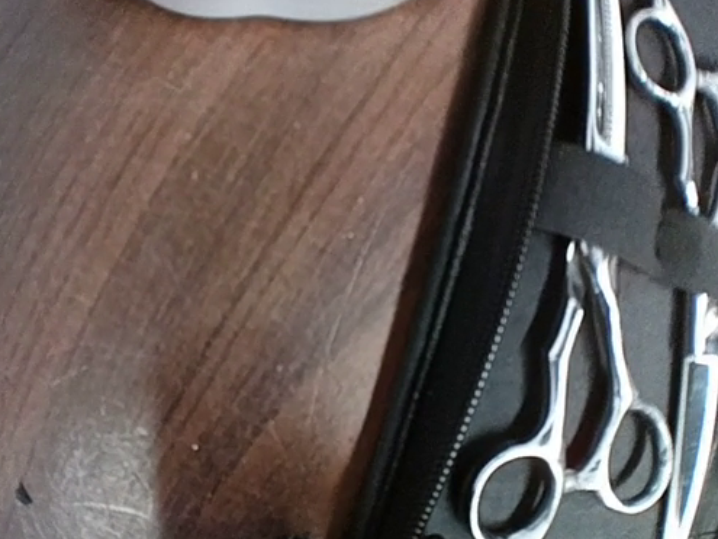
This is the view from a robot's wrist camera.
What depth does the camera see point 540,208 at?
9.1 centimeters.
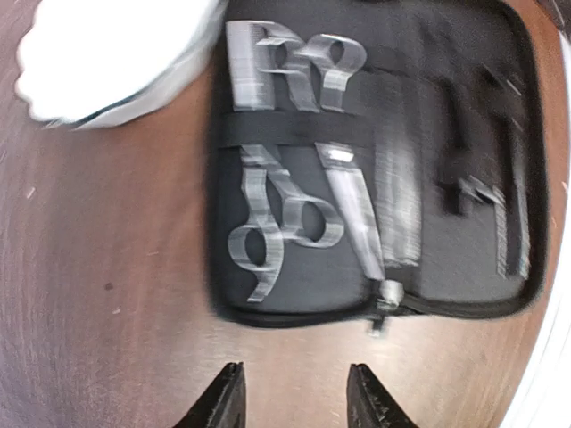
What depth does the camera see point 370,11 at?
16.3 centimeters.
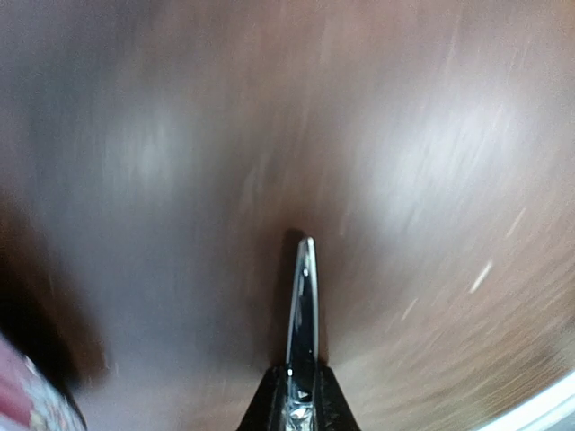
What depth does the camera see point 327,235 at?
6.8 centimeters.
